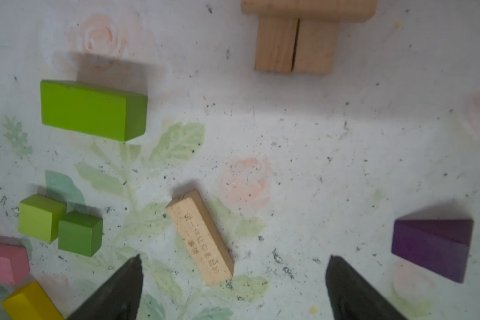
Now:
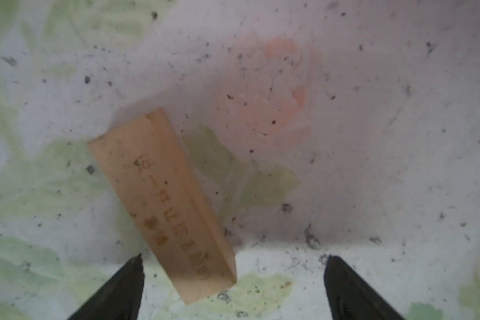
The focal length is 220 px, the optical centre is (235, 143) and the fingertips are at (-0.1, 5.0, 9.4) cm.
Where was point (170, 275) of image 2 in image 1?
[200, 270]
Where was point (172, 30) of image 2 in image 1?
[200, 156]
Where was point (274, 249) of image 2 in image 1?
[256, 261]
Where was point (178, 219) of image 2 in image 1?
[203, 242]
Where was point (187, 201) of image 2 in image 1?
[207, 234]
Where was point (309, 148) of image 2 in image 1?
[270, 208]
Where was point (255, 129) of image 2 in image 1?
[240, 198]
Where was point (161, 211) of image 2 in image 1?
[195, 238]
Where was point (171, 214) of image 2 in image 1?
[200, 240]
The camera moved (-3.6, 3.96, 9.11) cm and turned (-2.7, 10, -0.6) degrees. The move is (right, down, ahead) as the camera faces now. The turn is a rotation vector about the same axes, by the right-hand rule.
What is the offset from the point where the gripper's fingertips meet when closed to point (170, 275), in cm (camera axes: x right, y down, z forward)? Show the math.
Match in image 1: (200, 270)
Lens distortion: small, but non-square pixels can throw off triangulation
Depth by eye ≈ 9.0 cm
Right of the camera ≈ -2.7 cm
Down from the camera ≈ 5.0 cm
Offset = (right, down, depth) - fingertips = (-2.7, 5.0, 9.0) - (-0.1, 5.0, 9.4) = (-2.6, 0.0, -0.4) cm
Would the fingertips close on that exact spot? maybe
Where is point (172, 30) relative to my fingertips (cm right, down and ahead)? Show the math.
Match in image 1: (200, 156)
Lens distortion: small
With the camera's turn undone = (200, 156) rotated by (2.7, -10, 0.6) degrees = (159, 145)
Shift in y = 145 - 30 = 115 px
Pixels from centre = 145 - 143 = 2 px
Depth = (focal length * move down - pixels from centre * move ahead) / shift = (220 * 3.96 - 2 * 9.11) / 115 = (871.2 - 18.22) / 115 = 852.98 / 115 = 7.4 cm
Right of the camera ≈ -2.1 cm
Down from the camera ≈ -3.6 cm
Offset = (right, down, depth) - fingertips = (-2.1, -3.6, 7.4) - (-0.1, 5.0, 9.4) = (-2.0, -8.6, -2.0) cm
Would the fingertips close on that exact spot? no
